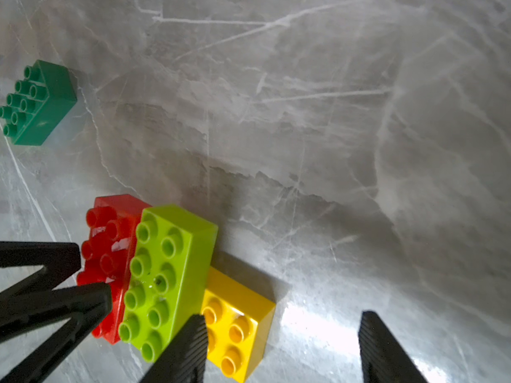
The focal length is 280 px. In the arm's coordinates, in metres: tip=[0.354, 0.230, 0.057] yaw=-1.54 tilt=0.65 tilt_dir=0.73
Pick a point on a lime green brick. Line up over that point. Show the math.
Lime green brick: at (169, 266)
Where the gripper would land: (320, 283)
Offset right in the image ≈ -0.058 m
Offset up in the image ≈ 0.011 m
Image right, in the arm's axes = (cos(yaw), sin(yaw)) = (cos(-1.54), sin(-1.54)) = (0.031, -1.000)
Image up, in the arm's axes = (-sin(yaw), cos(yaw)) = (1.000, 0.031)
Move = offset right * image right + offset up * image up = -0.058 * (0.031, -1.000) + 0.011 * (1.000, 0.031) = (0.009, 0.058) m
Goal = tip + move = (0.354, 0.230) + (0.009, 0.058) = (0.363, 0.288) m
Distance to move = sqrt(0.009^2 + 0.058^2) = 0.059 m
Lined up before moving (within 0.02 m)? 0.059 >= 0.02, so no
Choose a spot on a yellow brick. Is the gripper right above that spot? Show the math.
Yellow brick: at (236, 309)
Where the gripper would land: (320, 283)
Offset right in the image ≈ -0.034 m
Offset up in the image ≈ -0.011 m
Image right, in the arm's axes = (cos(yaw), sin(yaw)) = (cos(-1.54), sin(-1.54)) = (0.031, -1.000)
Image up, in the arm's axes = (-sin(yaw), cos(yaw)) = (1.000, 0.031)
Move = offset right * image right + offset up * image up = -0.034 * (0.031, -1.000) + (-0.011) * (1.000, 0.031) = (-0.012, 0.034) m
Goal = tip + move = (0.354, 0.230) + (-0.012, 0.034) = (0.342, 0.264) m
Distance to move = sqrt((-0.012)^2 + 0.034^2) = 0.036 m
Lined up (within 0.02 m)? 0.036 >= 0.02, so no
